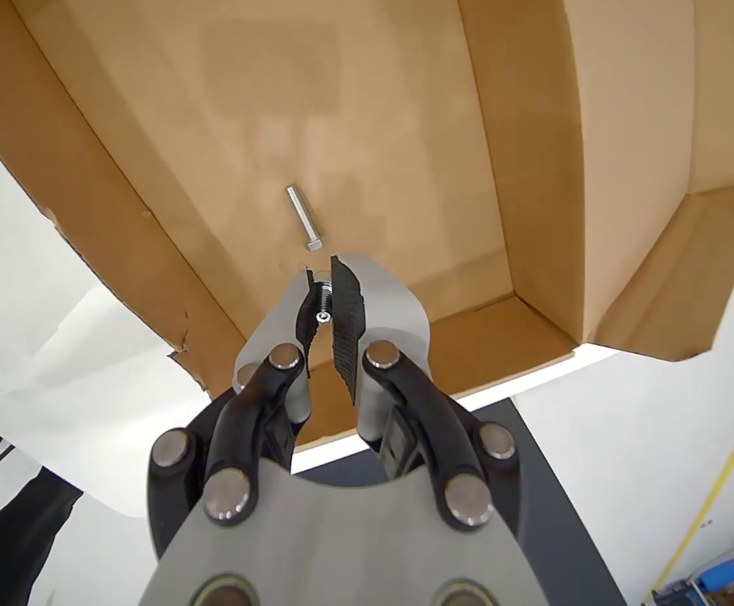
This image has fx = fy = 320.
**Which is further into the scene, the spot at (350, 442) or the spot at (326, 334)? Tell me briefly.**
The farther one is the spot at (350, 442).

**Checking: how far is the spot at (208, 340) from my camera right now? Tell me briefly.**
Roughly 19.7 cm.

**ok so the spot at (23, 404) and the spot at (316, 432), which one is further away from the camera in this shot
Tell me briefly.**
It would be the spot at (23, 404).

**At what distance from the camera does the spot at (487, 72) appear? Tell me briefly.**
15.7 cm or so.

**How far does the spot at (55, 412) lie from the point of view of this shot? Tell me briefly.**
The depth is 27.1 cm.

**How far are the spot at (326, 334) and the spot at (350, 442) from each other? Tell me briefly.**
About 13.9 cm apart.

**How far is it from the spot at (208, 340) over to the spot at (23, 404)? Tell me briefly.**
That's roughly 22.5 cm.

